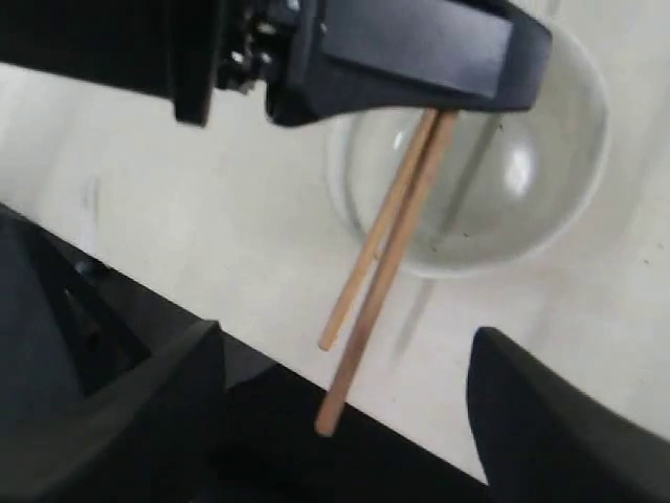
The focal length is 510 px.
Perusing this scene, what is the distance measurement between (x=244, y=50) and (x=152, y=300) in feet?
1.26

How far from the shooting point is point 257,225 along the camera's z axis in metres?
0.34

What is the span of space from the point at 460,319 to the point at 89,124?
344mm

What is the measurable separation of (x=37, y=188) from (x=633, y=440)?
0.48m

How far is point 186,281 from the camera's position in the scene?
0.35 meters

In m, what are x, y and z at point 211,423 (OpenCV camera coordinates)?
(-0.026, 0.041, 0.110)

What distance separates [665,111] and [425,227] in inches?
4.88

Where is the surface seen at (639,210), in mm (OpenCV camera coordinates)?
(141, -9, 241)

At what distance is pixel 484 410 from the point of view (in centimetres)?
10.8

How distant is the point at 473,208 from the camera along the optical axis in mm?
269

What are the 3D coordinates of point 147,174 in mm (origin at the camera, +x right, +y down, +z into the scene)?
(-141, -42, 391)

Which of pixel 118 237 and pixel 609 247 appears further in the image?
pixel 118 237

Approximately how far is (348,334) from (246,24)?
20.8cm

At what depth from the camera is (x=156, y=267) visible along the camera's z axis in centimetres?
36.8

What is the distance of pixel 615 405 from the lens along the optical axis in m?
0.23

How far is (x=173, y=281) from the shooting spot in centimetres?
35.9

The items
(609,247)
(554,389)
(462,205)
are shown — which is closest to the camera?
(554,389)

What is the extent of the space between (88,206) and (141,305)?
108 millimetres

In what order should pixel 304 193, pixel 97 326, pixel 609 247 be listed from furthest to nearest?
pixel 97 326
pixel 304 193
pixel 609 247

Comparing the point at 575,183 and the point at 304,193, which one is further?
the point at 304,193

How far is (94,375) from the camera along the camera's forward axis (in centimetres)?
44.8

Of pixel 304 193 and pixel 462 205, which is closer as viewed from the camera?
pixel 462 205

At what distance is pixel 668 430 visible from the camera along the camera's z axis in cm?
21.8
